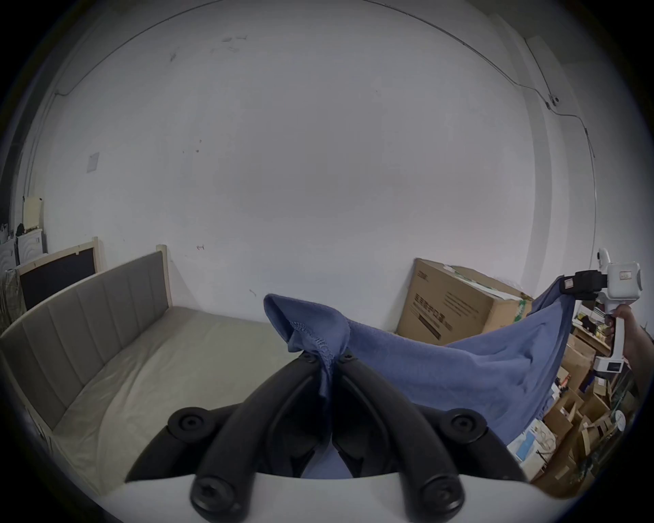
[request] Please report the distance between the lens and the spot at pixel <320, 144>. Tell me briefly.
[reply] Its depth is about 88.8 cm.
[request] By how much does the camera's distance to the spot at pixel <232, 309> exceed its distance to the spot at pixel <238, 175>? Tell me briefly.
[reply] About 17.0 cm.
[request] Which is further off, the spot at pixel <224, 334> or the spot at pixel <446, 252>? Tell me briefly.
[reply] The spot at pixel <446, 252>, I'd say.
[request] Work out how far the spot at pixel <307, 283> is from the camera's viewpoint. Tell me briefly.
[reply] Roughly 106.0 cm.
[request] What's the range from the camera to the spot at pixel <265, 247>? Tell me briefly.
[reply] Its depth is about 99.0 cm.
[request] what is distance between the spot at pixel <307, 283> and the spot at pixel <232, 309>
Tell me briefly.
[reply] I get 48.5 cm.
